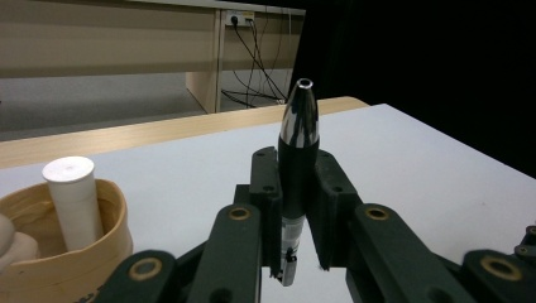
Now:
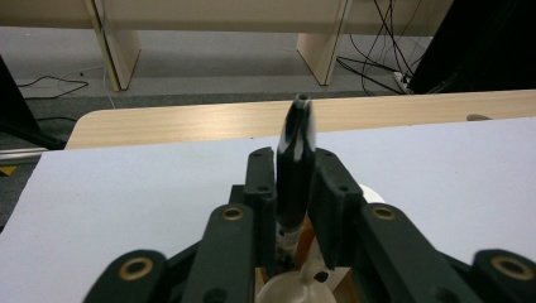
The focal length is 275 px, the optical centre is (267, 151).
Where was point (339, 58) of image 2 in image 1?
[226, 92]
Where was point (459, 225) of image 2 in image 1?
hidden
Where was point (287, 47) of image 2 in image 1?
[177, 86]
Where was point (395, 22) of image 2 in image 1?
[264, 58]
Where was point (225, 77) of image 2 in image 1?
[111, 121]
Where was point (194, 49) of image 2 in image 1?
[72, 96]
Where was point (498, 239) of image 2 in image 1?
hidden
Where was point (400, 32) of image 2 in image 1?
[270, 66]
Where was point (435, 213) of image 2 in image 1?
[228, 189]
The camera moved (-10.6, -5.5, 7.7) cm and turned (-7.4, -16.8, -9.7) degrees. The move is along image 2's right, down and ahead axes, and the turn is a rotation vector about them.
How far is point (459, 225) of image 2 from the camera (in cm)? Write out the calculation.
Same point in image 1: hidden, so can't triangulate
Estimated depth ≈ 24.1 cm
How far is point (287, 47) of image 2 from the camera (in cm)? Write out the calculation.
Same point in image 1: (177, 86)
Lens distortion: small
Without the rotation = (177, 86) rotated by (7.4, 16.8, 9.7) degrees = (273, 43)
Parallax in x = 273 - 287 = -14 px
Pixels from centre = 273 - 267 = 6 px
Depth = (focal length * move right - pixels from centre * move ahead) / parallax = (275 * (-10.6) - 6 * 7.7) / (-14) = (-2915 - 46.2) / (-14) = -2961.2 / (-14) = 211.5 cm
